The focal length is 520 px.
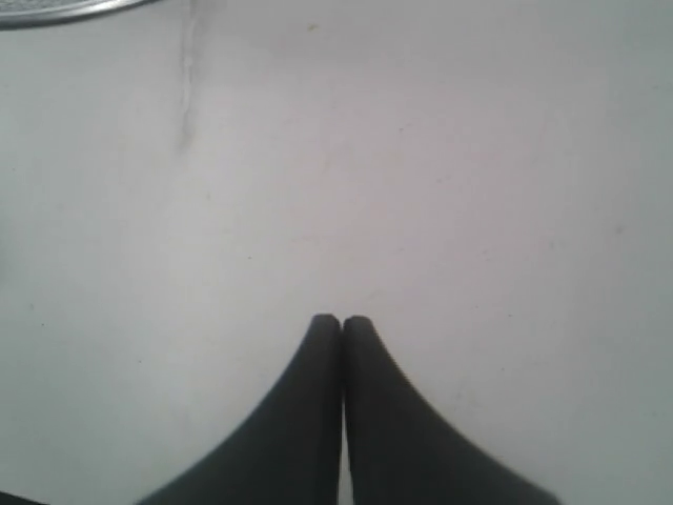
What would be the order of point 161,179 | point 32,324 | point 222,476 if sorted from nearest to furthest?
point 222,476 < point 161,179 < point 32,324

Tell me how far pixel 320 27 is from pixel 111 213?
14.2 cm

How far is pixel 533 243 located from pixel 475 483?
18.2cm

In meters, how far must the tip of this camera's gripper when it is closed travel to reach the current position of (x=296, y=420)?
0.042

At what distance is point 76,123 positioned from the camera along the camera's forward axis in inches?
10.78

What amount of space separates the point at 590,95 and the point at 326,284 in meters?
0.140

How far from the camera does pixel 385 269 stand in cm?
24.1

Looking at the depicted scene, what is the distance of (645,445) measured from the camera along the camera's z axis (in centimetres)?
22.0

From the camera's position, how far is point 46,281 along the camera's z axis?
287 mm

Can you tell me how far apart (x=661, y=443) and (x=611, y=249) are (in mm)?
84

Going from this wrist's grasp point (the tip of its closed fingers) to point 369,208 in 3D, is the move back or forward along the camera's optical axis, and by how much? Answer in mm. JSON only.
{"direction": "forward", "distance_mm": 120}

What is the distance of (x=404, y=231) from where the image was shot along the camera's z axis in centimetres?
23.7

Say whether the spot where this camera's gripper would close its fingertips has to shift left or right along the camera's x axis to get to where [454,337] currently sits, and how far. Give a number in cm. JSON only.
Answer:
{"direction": "right", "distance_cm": 5.5}

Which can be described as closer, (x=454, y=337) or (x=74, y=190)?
(x=454, y=337)

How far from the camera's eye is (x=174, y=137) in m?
0.261

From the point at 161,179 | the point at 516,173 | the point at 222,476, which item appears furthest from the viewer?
the point at 161,179

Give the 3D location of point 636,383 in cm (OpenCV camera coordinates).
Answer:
(12.6, 6.4, 21.9)

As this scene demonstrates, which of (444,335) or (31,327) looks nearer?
(444,335)

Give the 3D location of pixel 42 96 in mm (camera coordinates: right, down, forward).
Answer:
(-155, -71, 277)

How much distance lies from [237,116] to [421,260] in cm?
11.2

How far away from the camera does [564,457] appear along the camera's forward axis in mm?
228

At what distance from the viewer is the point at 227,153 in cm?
25.5

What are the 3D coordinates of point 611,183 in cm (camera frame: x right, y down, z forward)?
(11.3, -1.9, 21.5)

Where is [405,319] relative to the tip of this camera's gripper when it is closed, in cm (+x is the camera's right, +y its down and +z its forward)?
(3.3, 0.9, 12.0)

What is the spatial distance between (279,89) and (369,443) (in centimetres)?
20.2

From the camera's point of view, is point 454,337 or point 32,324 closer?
point 454,337

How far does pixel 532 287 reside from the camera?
0.226 m
